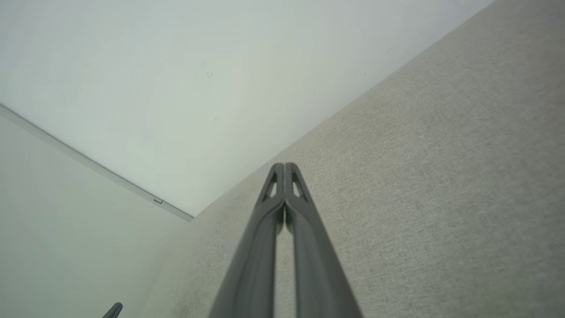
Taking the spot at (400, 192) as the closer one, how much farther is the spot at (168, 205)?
796 mm behind.
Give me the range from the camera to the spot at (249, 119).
675 mm, roughly.
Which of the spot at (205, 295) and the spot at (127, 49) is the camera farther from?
The spot at (127, 49) is farther.
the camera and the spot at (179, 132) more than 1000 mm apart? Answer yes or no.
no
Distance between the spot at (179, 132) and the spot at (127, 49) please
Roughly 275 mm.
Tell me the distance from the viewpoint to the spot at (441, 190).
The camera is 191 mm from the spot at (441, 190).
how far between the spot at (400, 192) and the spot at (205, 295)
I'd say 348 mm.
